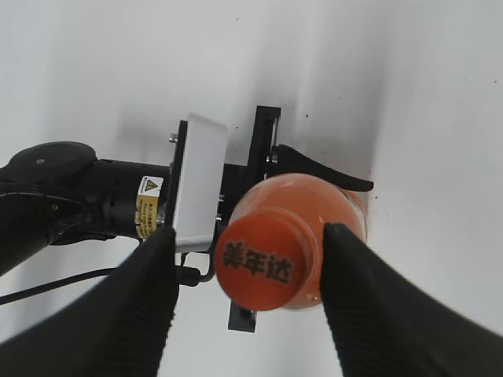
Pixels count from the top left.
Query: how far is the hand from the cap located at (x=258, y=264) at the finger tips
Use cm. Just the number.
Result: 0.8
